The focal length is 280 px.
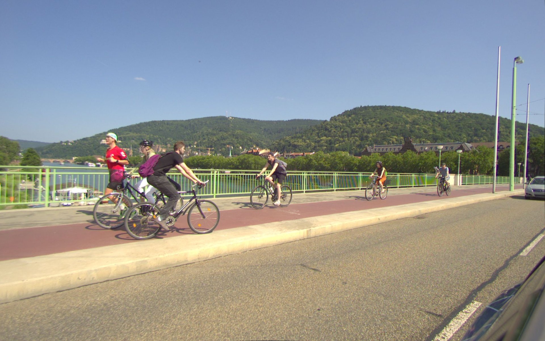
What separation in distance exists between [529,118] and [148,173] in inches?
1400

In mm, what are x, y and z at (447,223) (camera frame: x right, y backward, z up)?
(5287, -8346, -1594)

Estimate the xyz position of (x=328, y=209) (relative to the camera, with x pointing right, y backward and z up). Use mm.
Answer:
(1869, -8847, -1264)

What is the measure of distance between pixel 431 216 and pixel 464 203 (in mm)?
4971

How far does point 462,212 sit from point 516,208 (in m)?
3.90

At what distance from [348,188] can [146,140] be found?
12.8 metres

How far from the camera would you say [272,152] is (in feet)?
28.7

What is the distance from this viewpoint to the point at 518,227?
7.84 meters

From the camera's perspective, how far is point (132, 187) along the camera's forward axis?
5673 mm

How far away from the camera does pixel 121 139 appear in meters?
6.29

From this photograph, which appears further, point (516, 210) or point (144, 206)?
point (516, 210)

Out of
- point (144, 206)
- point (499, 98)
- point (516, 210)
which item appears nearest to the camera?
point (144, 206)

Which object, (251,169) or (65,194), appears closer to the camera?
(65,194)

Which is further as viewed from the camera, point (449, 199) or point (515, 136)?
point (515, 136)

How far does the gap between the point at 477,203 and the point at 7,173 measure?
1823 cm

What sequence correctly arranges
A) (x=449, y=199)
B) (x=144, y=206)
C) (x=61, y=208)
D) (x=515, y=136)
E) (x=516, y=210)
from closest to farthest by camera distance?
(x=144, y=206) → (x=61, y=208) → (x=516, y=210) → (x=449, y=199) → (x=515, y=136)

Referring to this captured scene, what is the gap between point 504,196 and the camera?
59.9 feet

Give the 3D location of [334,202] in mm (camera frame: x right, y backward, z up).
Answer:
(2489, -10726, -1276)

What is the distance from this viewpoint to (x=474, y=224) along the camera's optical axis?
8.25 metres

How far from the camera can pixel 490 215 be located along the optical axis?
32.9 feet

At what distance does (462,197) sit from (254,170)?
1114cm

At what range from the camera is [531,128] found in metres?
27.2

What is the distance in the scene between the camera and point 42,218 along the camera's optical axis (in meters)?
6.07
